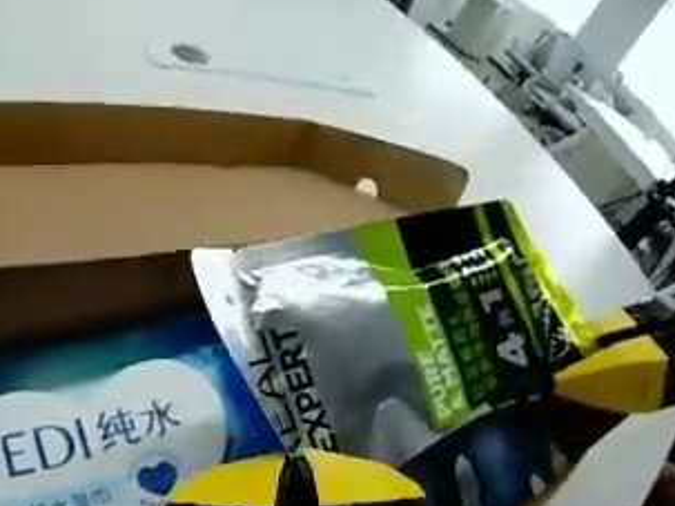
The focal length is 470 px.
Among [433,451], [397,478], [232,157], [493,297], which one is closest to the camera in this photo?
[397,478]

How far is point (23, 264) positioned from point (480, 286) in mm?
165

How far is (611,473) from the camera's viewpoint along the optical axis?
33.9 centimetres

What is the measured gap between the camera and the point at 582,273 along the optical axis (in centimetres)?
56.0

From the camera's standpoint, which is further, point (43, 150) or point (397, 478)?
point (43, 150)

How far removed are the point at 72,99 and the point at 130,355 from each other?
9.83 inches

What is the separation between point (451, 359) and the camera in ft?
0.52

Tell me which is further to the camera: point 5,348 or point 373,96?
point 373,96

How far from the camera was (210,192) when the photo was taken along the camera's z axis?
25.5cm

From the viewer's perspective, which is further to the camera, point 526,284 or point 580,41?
point 580,41

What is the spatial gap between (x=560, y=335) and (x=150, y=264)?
16.8 centimetres

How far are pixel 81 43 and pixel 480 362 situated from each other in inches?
17.14

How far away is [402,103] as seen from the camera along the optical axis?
2.032 feet

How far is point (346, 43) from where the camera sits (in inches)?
26.92

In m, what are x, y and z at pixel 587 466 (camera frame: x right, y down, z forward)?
(0.214, 0.179, 0.329)

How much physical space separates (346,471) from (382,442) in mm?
44

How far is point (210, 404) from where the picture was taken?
7.18 inches

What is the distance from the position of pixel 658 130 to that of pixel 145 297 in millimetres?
5107

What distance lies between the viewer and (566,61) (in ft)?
12.27

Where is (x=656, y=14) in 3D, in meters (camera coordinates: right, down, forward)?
(3.376, -2.424, 3.607)

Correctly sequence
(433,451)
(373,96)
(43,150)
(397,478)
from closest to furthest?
(397,478) → (433,451) → (43,150) → (373,96)

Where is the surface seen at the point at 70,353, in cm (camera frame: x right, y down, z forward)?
(-10.8, 4.2, 16.7)

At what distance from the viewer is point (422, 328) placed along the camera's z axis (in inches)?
6.20
